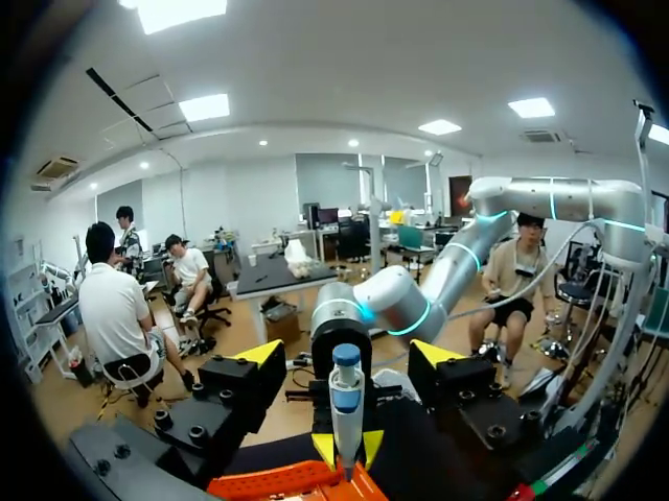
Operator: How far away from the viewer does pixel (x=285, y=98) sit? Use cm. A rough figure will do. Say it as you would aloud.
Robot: two hundred twelve centimetres
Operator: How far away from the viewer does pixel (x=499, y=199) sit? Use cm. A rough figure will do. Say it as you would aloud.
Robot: forty-three centimetres
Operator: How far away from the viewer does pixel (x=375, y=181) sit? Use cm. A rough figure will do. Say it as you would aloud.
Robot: five hundred seventy-one centimetres
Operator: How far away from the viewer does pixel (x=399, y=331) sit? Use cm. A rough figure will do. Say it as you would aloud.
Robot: thirty-eight centimetres
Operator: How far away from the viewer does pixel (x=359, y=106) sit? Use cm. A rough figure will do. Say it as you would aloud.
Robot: two hundred fifty-nine centimetres
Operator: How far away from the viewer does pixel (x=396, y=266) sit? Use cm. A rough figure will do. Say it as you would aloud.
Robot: forty centimetres
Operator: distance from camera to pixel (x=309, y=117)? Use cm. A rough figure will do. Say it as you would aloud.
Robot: two hundred eighty-six centimetres
